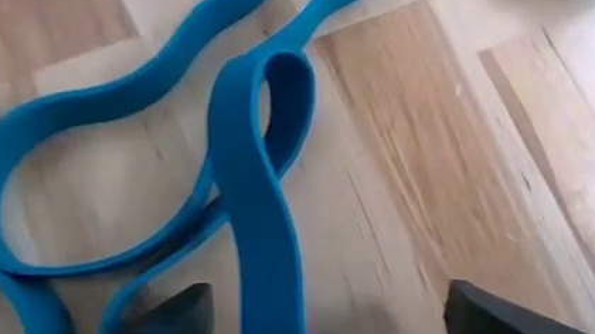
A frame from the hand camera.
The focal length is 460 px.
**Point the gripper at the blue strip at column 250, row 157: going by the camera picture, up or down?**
Up.

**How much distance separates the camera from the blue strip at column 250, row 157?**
About 93 millimetres.

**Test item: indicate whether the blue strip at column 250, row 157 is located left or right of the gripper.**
Left.

